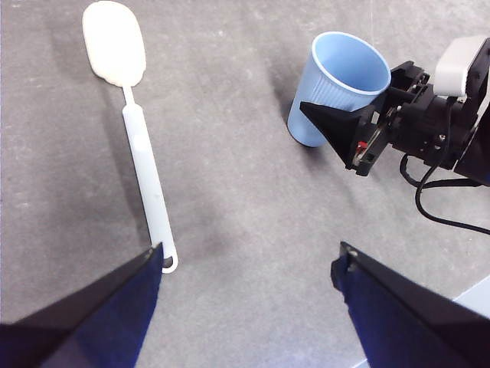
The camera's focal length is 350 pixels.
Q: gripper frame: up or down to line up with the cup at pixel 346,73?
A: up
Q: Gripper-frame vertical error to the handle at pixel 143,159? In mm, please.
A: down by 21 millimeters
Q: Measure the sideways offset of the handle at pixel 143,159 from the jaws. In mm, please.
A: left by 102 millimeters
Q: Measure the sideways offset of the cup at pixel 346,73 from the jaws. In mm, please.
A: right by 104 millimeters
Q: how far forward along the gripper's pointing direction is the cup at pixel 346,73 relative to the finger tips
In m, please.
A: 0.299 meters
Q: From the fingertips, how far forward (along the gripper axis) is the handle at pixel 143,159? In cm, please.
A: 20.9 centimeters
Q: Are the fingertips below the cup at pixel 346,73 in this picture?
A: yes
